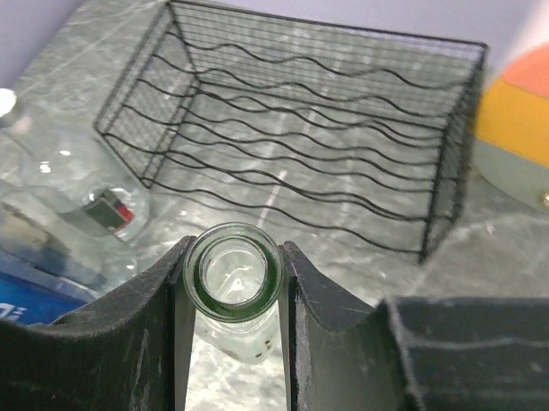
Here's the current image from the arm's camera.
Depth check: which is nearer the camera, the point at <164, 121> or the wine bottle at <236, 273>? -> the wine bottle at <236, 273>
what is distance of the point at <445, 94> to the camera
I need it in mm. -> 554mm
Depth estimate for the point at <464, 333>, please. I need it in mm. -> 32mm
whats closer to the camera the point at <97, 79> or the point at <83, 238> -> the point at <83, 238>
